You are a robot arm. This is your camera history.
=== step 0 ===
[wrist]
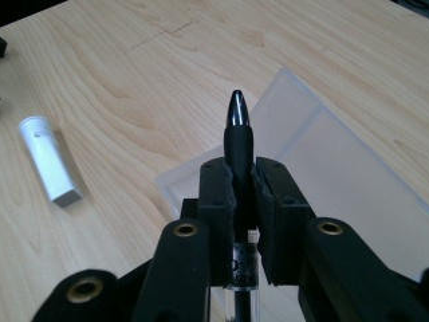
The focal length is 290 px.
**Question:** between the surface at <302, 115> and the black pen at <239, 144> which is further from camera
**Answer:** surface at <302, 115>

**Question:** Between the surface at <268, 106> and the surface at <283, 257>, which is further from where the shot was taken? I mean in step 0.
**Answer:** surface at <268, 106>

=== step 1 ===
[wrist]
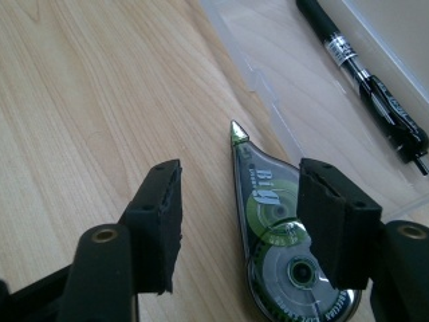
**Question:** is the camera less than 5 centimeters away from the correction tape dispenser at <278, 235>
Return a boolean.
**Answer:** False

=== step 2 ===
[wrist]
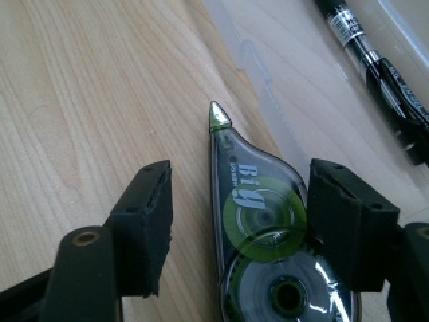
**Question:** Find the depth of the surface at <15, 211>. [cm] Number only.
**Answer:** 12

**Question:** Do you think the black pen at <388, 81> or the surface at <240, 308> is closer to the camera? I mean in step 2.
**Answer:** surface at <240, 308>

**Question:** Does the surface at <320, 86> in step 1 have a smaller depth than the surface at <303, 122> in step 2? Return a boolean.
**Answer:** False

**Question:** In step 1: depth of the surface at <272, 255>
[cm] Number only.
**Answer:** 12

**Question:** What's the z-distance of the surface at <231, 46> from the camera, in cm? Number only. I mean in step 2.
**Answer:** 15

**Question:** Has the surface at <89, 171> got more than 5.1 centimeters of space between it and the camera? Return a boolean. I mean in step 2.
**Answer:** True

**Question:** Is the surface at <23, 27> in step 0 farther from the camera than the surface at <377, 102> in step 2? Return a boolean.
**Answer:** True

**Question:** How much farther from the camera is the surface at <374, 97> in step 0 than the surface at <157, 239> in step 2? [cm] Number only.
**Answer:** 21

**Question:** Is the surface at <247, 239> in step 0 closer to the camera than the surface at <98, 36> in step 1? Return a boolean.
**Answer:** True

